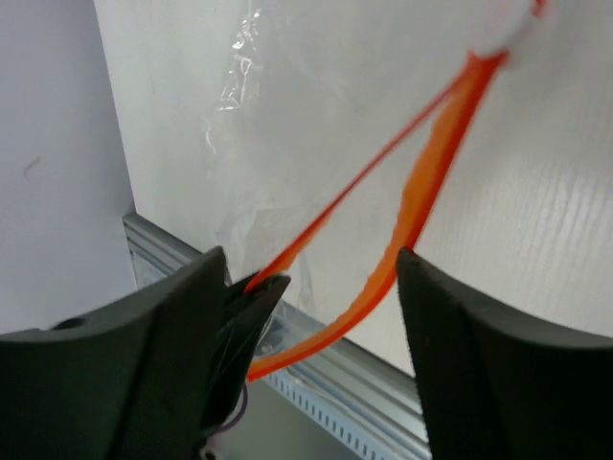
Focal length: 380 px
The camera sees the spot at (81, 248) at a depth of 65.0 cm.
The estimated depth of the spot at (220, 328) from the camera is 17.5 cm.
Along the camera's viewing axis, the spot at (469, 221) is 25.0 cm out.
In this image, the depth of the spot at (150, 76) is roughly 46.4 cm.
Measured from the camera, the spot at (301, 83) is 30.8 cm away.
The spot at (466, 149) appears at a camera distance of 23.7 cm.
In this image, the depth of the spot at (266, 286) is roughly 18.6 cm.
A straight line from the spot at (301, 83) to the spot at (266, 286) would be 19.3 cm long.
